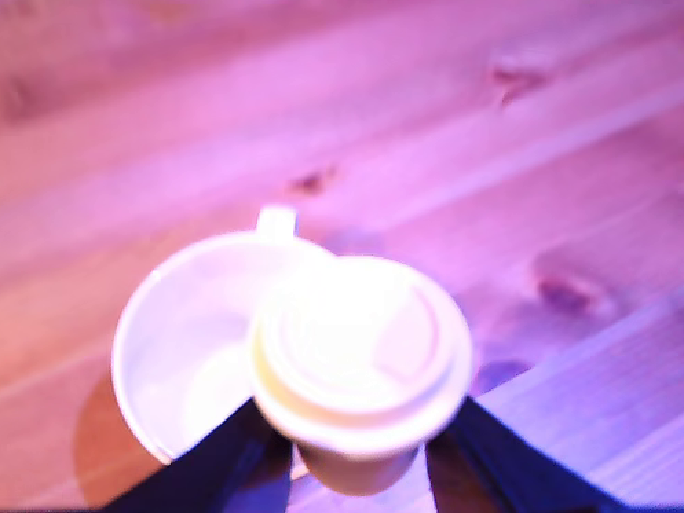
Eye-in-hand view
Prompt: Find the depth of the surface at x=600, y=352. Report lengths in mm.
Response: about 287 millimeters

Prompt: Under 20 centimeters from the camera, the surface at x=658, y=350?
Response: no

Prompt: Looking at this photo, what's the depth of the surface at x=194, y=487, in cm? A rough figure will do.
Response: about 9 centimeters

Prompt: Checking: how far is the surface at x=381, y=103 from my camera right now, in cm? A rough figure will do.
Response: about 36 centimeters

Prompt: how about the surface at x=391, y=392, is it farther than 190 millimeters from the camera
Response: no

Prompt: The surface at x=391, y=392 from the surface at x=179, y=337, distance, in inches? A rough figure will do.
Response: about 6 inches

